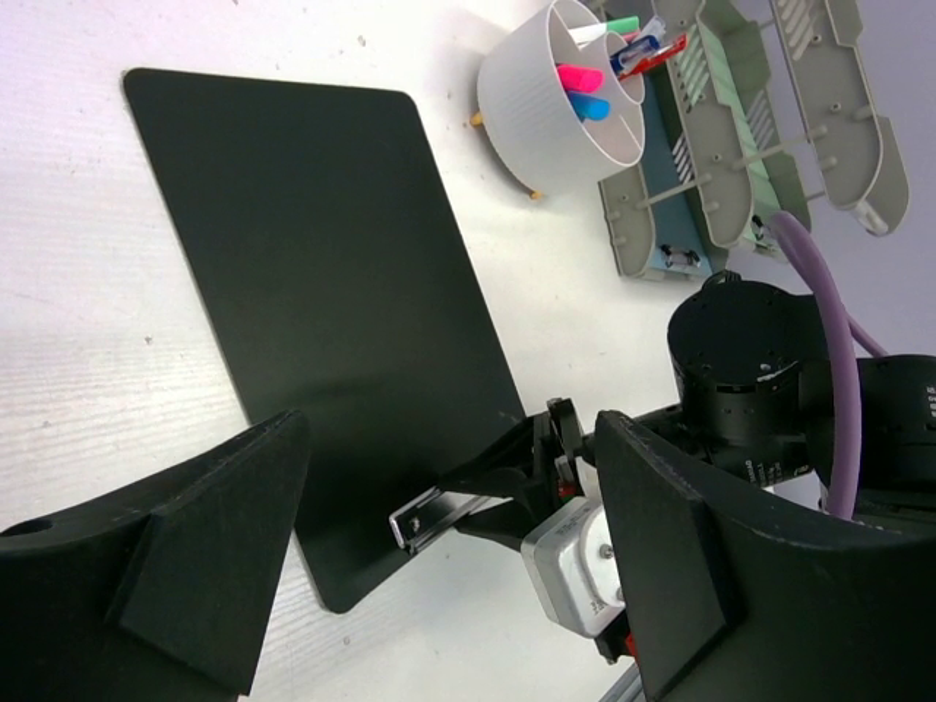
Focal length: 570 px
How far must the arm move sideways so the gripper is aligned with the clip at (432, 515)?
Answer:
Something like 2.0 centimeters to the left.
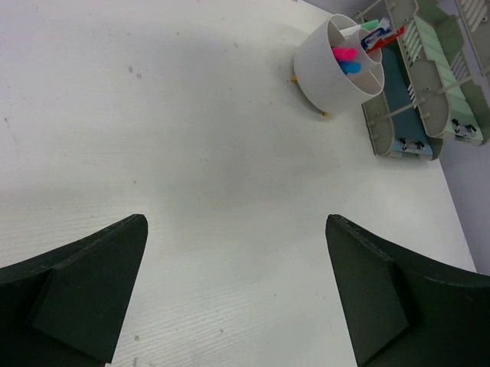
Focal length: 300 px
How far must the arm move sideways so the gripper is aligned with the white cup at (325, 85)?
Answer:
Something like 13.0 centimeters to the right.
